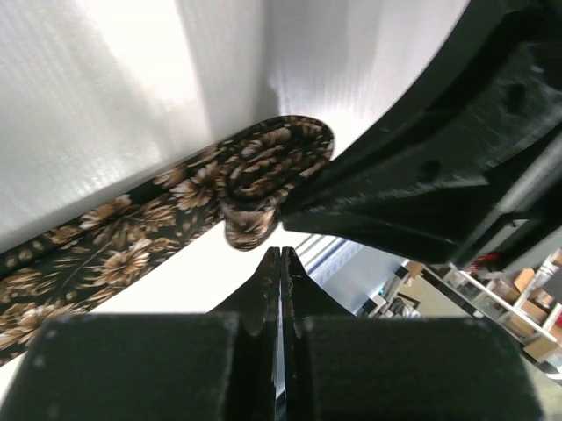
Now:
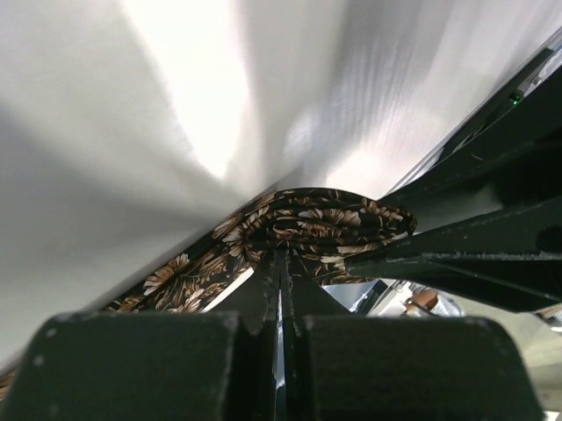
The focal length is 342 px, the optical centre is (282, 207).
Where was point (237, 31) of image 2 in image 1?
out of view
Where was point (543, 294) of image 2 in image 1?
moved
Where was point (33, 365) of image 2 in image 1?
on the gripper
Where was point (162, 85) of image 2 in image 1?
out of view
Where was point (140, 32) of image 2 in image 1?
out of view
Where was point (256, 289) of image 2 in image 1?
on the gripper
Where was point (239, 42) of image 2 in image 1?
out of view
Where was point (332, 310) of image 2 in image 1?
on the gripper
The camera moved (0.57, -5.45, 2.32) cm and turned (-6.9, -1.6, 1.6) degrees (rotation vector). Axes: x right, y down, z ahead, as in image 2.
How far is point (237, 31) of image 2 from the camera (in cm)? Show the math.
Match in image 1: out of view, so can't triangulate
Estimated depth ≈ 8.2 cm
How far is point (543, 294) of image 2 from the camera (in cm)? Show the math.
Match in image 1: it moved, so can't triangulate
Estimated depth ≈ 10.9 cm
